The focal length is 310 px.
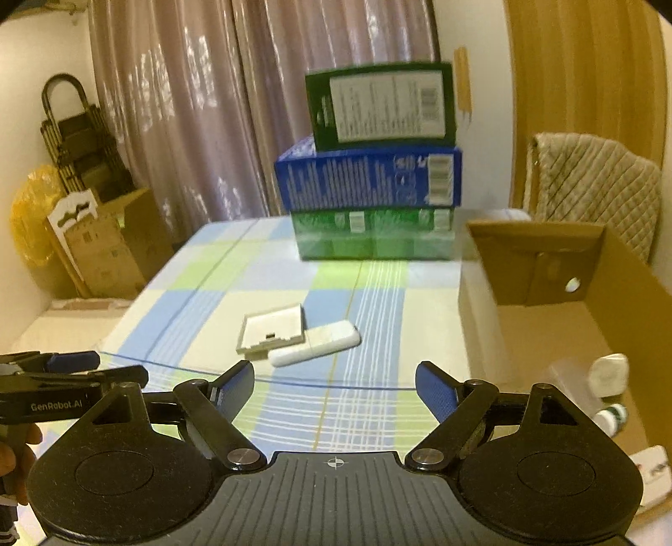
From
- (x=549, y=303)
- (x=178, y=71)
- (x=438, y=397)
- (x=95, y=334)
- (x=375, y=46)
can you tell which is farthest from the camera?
(x=178, y=71)

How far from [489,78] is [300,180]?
1.872ft

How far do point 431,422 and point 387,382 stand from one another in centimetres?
6.9

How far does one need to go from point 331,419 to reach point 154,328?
1.127 ft

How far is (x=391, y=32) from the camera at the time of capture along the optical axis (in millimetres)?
998

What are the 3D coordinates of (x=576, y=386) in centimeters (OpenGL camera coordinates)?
(24.6, -9.9, -24.2)

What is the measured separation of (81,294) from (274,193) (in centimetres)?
107.0

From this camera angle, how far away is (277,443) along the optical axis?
11.34 inches

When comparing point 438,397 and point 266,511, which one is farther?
point 438,397

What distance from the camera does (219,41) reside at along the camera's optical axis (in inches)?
41.89

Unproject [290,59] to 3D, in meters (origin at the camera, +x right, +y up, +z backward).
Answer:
(-0.199, 1.025, -1.122)

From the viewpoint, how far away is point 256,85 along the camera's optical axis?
3.753 ft

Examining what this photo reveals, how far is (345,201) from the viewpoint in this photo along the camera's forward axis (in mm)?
467

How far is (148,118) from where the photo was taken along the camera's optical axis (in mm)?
1321

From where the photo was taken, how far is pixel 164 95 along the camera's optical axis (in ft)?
4.053

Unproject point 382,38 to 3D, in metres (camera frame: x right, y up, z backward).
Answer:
(0.199, 1.059, -1.007)

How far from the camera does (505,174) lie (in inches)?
24.52

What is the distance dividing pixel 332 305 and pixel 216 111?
4.483ft

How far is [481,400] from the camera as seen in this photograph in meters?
0.080

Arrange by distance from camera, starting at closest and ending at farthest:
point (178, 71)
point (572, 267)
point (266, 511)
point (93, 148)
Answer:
point (266, 511), point (572, 267), point (178, 71), point (93, 148)

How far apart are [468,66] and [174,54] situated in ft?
4.468

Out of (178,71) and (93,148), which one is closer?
(178,71)

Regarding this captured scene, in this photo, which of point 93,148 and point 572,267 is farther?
point 93,148
